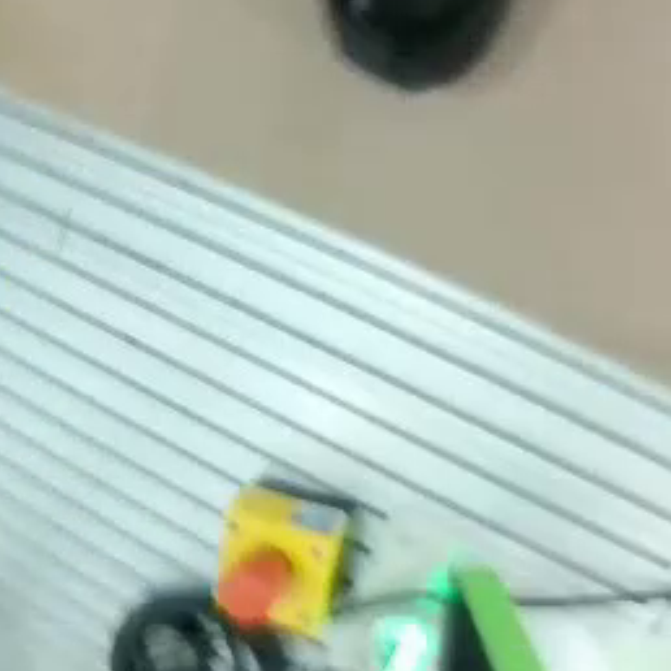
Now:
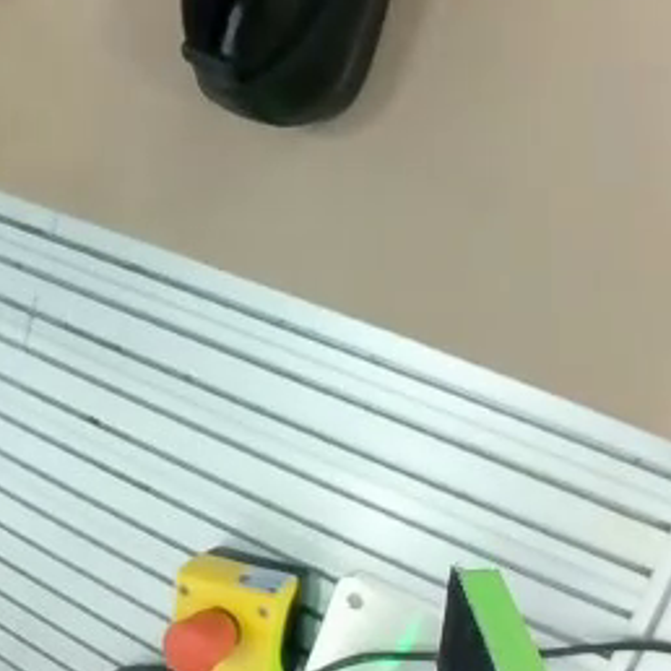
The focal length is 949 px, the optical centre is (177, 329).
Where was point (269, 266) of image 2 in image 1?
[369, 224]
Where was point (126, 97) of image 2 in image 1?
[214, 25]
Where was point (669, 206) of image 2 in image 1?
out of view
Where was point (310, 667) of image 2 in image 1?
[355, 597]
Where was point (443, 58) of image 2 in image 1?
[578, 26]
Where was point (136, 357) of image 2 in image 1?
[182, 277]
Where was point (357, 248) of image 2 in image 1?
[468, 215]
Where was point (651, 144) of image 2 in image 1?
out of view
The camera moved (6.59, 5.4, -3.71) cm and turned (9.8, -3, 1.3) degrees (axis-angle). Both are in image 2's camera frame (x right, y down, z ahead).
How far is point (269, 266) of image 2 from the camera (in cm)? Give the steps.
Match in image 1: (369, 224)
Lens distortion: small
Corrected for the turn = (369, 224) rotated by (-9.8, 3, -1.3) degrees = (420, 382)
Parallax in x = 420 - 269 = 151 px
Pixels from centre = 420 - 177 = 243 px
Depth = (focal length × move right - pixels from centre × move ahead) / parallax = (949 × 6.59 - 243 × (-3.71)) / 151 = (6253.91 - (-901.53)) / 151 = 7155.44 / 151 = 47.4 cm
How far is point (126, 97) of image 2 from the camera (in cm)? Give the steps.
Match in image 1: (214, 25)
Lens distortion: too large to triangulate
Depth ≈ 49.5 cm
